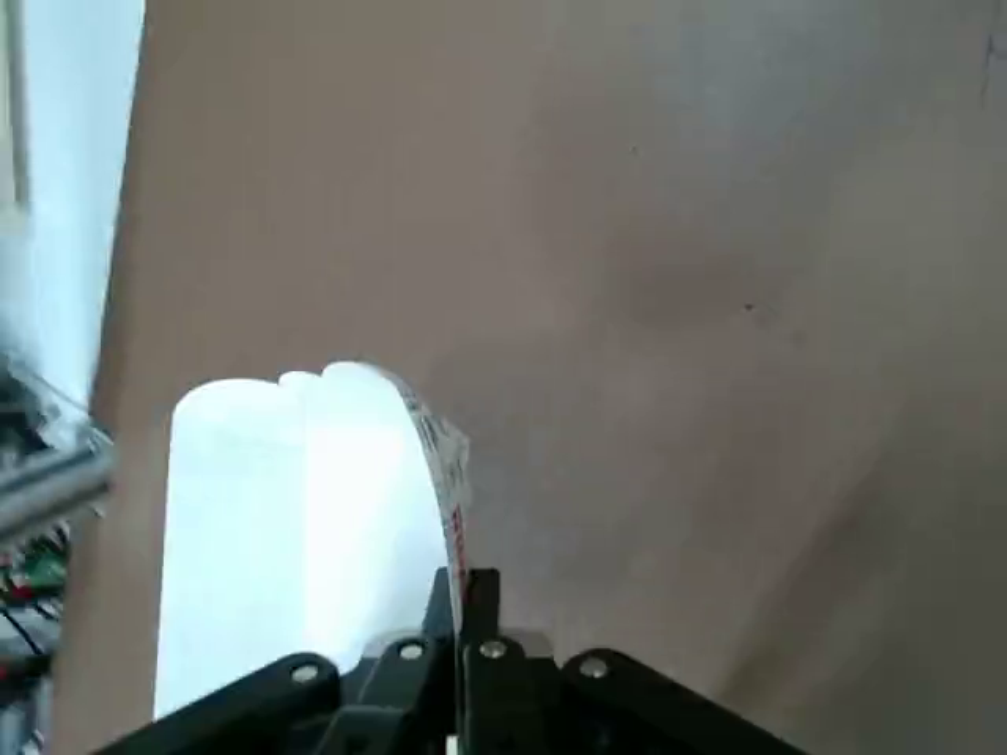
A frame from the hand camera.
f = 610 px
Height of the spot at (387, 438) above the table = 167 mm
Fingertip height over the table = 188 mm
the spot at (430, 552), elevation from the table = 176 mm
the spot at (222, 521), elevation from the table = 183 mm
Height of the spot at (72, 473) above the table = 24 mm
